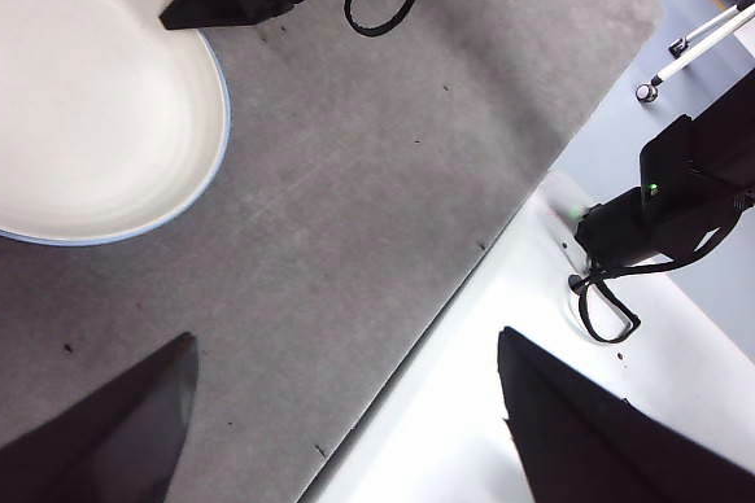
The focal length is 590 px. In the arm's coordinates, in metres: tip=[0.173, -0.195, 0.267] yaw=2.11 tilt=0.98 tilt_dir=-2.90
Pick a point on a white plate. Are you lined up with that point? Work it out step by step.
White plate: pixel (56, 75)
Spot straight below the gripper: (165, 486)
Error right in the picture ≈ -0.105 m
Error up in the picture ≈ 0.212 m
Picture right, in the arm's axes = (cos(yaw), sin(yaw)) = (cos(2.11), sin(2.11)) = (-0.513, 0.858)
Picture up, in the arm's axes = (-sin(yaw), cos(yaw)) = (-0.858, -0.513)
Move = error right · picture right + error up · picture up = -0.105 · (-0.513, 0.858) + 0.212 · (-0.858, -0.513) = (-0.128, -0.199) m
Goal = tip + move = (0.173, -0.195) + (-0.128, -0.199) = (0.045, -0.394) m
Distance to move = √((-0.128)² + (-0.199)²) = 0.237 m
Lined up (within 0.02 m)? 0.237 ≥ 0.02, so no
